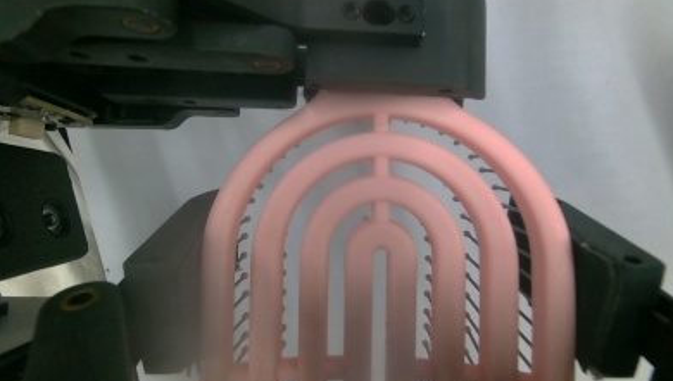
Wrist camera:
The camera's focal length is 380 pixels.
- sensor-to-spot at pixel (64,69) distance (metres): 0.087
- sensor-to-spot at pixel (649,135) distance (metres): 0.169
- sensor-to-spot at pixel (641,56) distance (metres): 0.167
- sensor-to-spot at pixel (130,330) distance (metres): 0.065
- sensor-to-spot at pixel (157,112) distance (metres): 0.111
